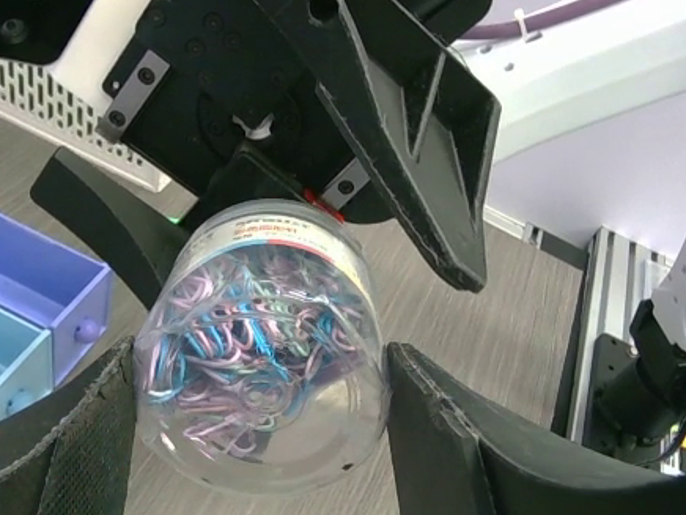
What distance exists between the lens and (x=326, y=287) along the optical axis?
0.14 metres

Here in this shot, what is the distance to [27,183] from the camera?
1.933 feet

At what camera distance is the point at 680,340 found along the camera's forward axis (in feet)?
1.66

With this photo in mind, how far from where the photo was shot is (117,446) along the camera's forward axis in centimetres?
11.6

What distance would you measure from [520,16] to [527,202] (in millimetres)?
579

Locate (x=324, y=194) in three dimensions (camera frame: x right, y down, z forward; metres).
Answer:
(-0.007, -0.023, 0.229)

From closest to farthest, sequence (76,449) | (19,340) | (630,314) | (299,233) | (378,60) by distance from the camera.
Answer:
(76,449) < (299,233) < (378,60) < (19,340) < (630,314)

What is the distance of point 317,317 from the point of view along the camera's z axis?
5.12 inches

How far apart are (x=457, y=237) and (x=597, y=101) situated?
20.1 centimetres

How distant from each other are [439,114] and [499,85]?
119 millimetres

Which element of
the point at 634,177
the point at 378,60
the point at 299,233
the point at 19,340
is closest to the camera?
the point at 299,233

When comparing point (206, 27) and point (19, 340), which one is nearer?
point (206, 27)

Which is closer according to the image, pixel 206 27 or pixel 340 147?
pixel 206 27

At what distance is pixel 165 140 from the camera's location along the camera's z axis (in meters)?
0.23

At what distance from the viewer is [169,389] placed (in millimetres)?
127

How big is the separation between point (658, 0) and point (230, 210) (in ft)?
0.78

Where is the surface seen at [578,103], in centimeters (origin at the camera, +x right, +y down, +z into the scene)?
(11.3, -7.4, 31.2)

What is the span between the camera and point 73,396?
102 mm

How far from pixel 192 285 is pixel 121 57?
110 millimetres

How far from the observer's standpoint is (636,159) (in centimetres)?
79.5

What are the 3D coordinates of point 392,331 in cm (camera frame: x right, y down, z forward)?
(4.7, 7.2, 60.7)

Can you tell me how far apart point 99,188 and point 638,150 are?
0.74 metres

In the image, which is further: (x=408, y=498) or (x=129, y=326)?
(x=129, y=326)
